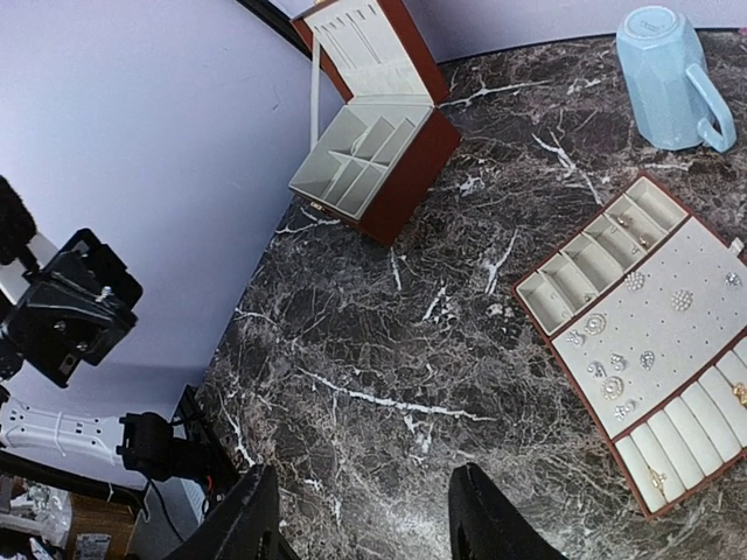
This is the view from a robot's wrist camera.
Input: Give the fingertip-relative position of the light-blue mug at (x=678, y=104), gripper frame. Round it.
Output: Measured from the fingertips in the gripper frame, the light-blue mug at (x=678, y=104) lies 25 cm to the right, 12 cm up and 20 cm forward.
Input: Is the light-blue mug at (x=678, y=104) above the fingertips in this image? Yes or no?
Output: Yes.
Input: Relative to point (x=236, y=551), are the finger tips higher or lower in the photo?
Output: In the photo, the finger tips appear higher than point (x=236, y=551).
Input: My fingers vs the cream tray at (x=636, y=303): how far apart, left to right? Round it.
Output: The side offset from the fingertips to the cream tray at (x=636, y=303) works out to 19 cm to the right.
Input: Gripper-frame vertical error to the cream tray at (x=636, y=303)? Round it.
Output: The up/down offset of the cream tray at (x=636, y=303) from the tool axis, in the gripper frame, is 3 cm down.
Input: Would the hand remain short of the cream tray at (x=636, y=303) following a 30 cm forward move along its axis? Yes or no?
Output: No.
